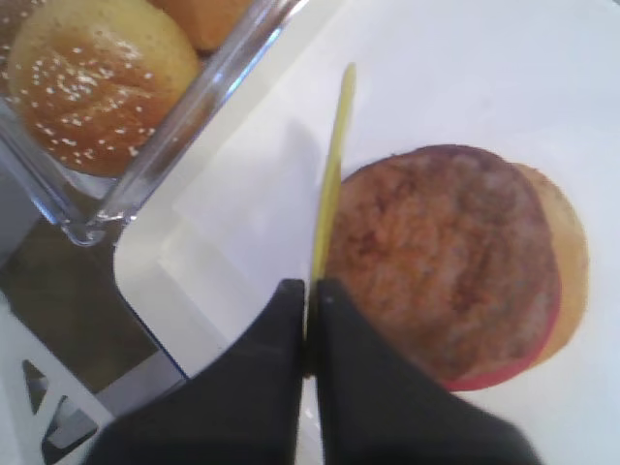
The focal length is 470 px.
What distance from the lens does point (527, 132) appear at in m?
0.203

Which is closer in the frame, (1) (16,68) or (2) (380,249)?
(2) (380,249)

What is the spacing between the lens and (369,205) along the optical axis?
187 mm

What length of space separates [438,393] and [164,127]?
0.593 feet

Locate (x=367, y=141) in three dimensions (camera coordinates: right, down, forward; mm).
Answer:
(26, -36, 225)

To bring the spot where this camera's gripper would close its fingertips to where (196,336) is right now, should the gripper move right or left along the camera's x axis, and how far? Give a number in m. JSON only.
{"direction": "left", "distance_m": 0.059}

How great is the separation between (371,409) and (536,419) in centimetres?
16.8

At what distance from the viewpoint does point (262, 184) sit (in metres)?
0.242

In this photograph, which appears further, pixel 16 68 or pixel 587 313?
pixel 16 68

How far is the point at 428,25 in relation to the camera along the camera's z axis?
219 mm

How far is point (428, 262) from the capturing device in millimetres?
176

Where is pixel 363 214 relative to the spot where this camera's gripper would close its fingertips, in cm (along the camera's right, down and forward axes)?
(2.1, -2.6, 6.5)

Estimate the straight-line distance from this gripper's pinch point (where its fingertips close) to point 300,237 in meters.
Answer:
0.112

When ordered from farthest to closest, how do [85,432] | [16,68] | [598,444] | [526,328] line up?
[85,432]
[16,68]
[598,444]
[526,328]

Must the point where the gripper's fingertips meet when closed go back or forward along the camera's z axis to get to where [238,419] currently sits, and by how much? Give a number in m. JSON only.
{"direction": "back", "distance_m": 0.065}

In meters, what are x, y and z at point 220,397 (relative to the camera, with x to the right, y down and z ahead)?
(-0.013, 0.025, 0.065)

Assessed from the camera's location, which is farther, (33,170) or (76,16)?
(33,170)

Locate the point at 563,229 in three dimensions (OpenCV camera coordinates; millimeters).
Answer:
(94, 4, 178)

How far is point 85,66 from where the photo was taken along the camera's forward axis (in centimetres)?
20.7

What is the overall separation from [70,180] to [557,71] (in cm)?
23.2

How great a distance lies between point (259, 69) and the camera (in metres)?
0.225

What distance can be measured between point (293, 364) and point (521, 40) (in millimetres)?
187

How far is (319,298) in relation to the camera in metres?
0.105

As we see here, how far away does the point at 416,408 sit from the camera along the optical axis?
62mm

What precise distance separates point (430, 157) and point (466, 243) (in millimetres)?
35

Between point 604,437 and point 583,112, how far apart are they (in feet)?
0.427

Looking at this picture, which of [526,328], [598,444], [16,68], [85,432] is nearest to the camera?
[526,328]
